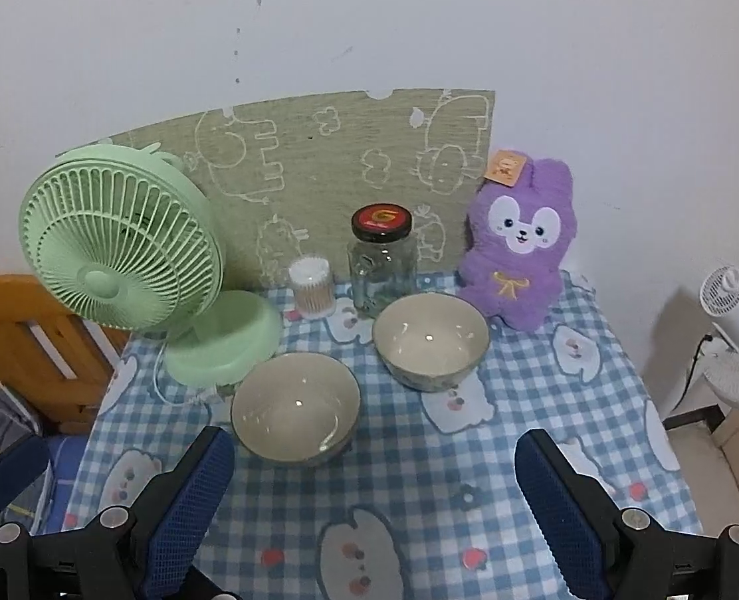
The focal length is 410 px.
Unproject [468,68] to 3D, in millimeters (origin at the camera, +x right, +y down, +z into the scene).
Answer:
(114, -272, 414)

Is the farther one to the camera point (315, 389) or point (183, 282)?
point (315, 389)

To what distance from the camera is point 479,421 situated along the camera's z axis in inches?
16.33

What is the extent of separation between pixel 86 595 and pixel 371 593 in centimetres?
32.1

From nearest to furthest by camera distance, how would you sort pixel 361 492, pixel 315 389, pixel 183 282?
pixel 183 282, pixel 361 492, pixel 315 389

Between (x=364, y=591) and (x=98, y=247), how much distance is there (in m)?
0.366

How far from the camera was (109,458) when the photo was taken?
39.2 centimetres

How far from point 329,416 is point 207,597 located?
0.338 m

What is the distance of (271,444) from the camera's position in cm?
37.0

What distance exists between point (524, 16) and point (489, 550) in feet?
1.849

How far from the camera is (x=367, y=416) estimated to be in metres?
0.434

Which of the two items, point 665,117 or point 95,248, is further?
point 665,117

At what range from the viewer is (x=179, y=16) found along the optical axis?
0.344 metres

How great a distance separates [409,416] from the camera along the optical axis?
43.1cm

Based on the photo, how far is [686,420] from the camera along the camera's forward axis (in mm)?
1063

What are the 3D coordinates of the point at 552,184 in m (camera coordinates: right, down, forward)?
(0.222, -0.144, 0.452)

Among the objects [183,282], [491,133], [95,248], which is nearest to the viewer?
[95,248]

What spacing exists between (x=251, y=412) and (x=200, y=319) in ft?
0.558

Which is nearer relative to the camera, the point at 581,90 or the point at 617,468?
the point at 617,468

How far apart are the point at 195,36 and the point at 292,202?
0.834 ft

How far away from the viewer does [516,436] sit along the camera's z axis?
1.307 ft

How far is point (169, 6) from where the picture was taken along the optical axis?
333mm

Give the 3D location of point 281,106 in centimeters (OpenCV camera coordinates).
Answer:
(-10.3, -22.8, 43.7)
